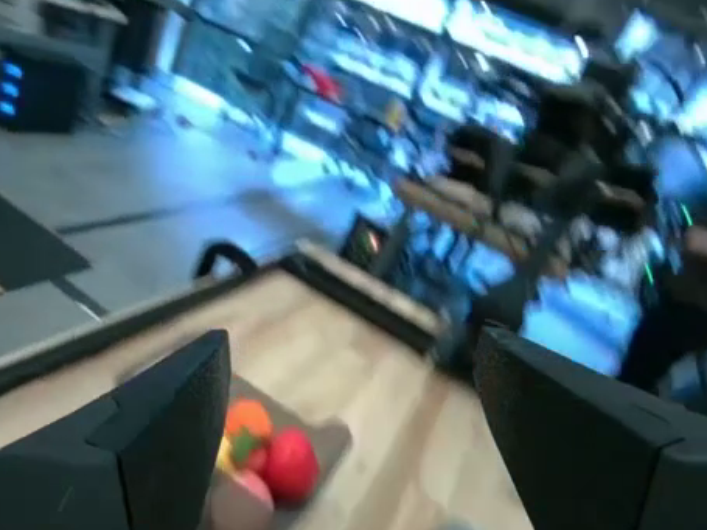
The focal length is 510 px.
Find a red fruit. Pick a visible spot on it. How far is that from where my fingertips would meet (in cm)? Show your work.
Where the fingertips would meet: at (350, 349), depth: about 11.0 cm
Red fruit: at (289, 473), depth: about 44.4 cm
Ahead = object depth - fingertip depth = 44.4 - 11.0 = 33.4 cm
Right of the fingertips: about -2.2 cm
Down from the fingertips: about 16.8 cm
Distance = sqrt(ahead^2 + right^2 + down^2) = sqrt(33.4^2 + (-2.2)^2 + 16.8^2) = 37.5 cm
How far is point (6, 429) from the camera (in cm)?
43.5
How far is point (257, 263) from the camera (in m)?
0.859
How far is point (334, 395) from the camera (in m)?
0.660
